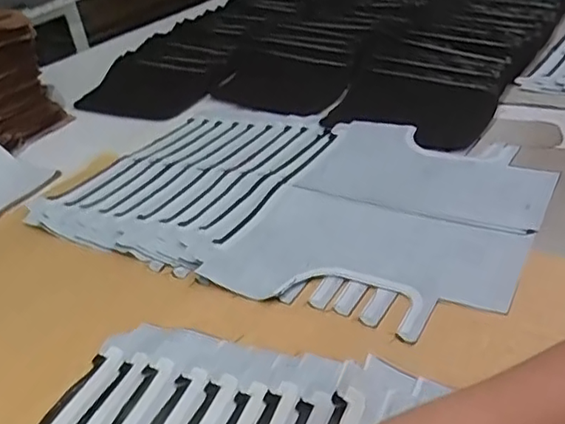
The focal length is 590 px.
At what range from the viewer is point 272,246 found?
0.610m

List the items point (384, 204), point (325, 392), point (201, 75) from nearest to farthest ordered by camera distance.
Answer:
point (325, 392) < point (384, 204) < point (201, 75)

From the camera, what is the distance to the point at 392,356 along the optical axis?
47.1 centimetres

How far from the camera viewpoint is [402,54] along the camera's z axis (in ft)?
2.955

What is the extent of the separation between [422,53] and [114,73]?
57.3 cm

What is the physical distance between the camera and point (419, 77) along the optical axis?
0.860 m

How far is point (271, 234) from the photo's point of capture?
63.1cm

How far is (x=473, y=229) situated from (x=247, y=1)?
97.8 centimetres

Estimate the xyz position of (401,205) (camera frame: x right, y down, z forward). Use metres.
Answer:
(0.131, -0.007, 0.642)

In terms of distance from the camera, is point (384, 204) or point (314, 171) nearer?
point (384, 204)

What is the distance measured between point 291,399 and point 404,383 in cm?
8.5

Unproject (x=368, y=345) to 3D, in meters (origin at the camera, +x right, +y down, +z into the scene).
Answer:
(0.071, 0.110, 0.482)

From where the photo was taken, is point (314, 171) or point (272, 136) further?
point (272, 136)

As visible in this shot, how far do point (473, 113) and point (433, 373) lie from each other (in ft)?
1.732

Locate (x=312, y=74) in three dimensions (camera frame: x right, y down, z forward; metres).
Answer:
(0.052, -0.233, 0.996)

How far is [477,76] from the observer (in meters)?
0.824

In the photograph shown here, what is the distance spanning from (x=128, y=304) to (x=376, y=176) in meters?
0.314

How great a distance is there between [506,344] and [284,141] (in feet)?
1.510

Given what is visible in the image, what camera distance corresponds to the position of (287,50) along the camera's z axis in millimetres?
1035

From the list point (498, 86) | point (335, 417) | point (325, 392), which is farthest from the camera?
point (498, 86)

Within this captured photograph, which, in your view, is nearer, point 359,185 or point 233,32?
point 359,185

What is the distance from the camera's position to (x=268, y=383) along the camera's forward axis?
1.480 feet

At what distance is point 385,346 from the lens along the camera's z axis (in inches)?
18.82
